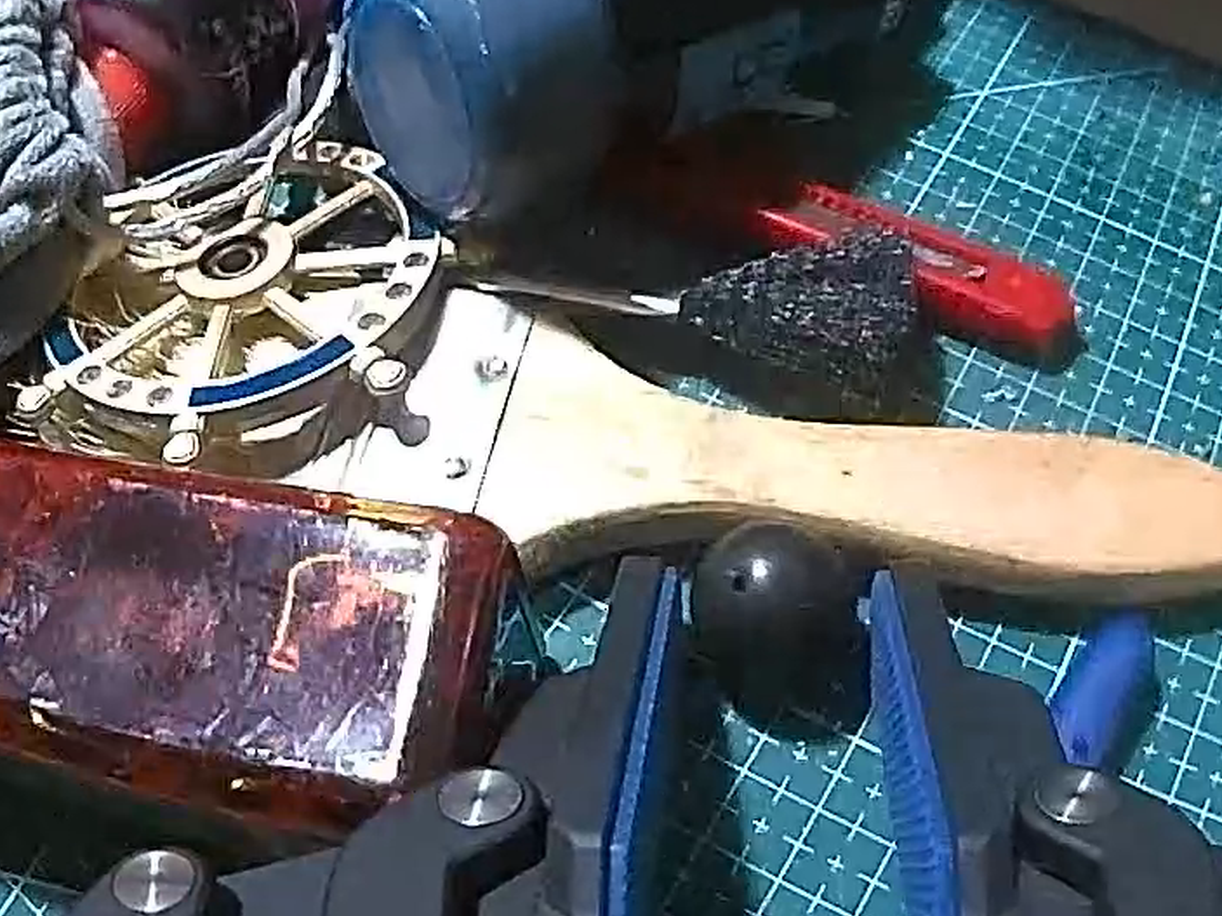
1. Once the photo is flipped top to bottom, which side of the frame holds the orange translucent bottle @ (131,616), right or left?
left
2. Would pushing the gold wheel @ (235,318) toward the wooden brush @ (861,473) send it rightward in this image?
yes
3. Tap the orange translucent bottle @ (131,616) on its left side, camera view. Does the orange translucent bottle @ (131,616) end up closer or farther, relative to the wooden brush @ (861,473)?
closer
4. If a person has spotted the gold wheel @ (235,318), is looking leftward in the picture the right advice for finding the small black ball @ (776,610)?
no
